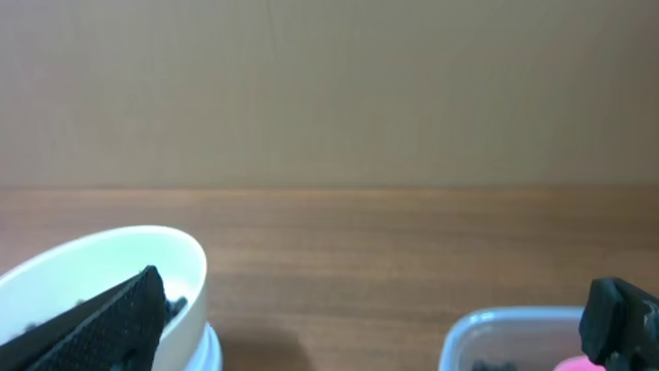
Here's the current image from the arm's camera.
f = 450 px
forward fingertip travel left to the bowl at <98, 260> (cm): 22.2
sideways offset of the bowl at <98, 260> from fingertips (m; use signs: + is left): 0.241
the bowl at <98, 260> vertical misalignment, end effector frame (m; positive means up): -0.181
